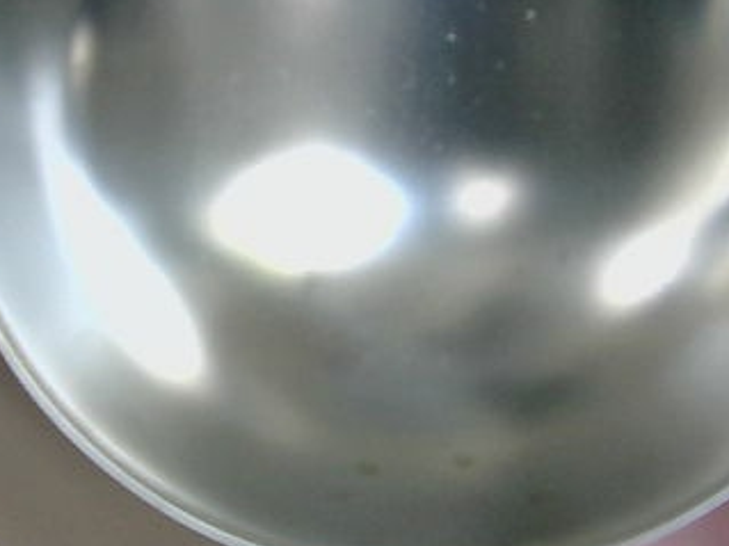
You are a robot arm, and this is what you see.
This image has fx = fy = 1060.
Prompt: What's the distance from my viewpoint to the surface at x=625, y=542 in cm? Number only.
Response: 10.5

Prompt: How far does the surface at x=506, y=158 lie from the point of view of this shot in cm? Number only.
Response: 11.4

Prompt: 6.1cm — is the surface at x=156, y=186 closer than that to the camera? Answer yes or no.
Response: no

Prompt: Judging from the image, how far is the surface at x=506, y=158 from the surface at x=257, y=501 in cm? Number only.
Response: 4.4

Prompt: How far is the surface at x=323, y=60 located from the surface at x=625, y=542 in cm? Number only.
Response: 5.8

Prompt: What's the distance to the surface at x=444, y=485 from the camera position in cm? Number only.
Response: 10.5

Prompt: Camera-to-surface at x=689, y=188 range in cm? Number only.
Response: 11.2

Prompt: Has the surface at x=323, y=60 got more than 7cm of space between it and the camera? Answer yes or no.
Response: yes

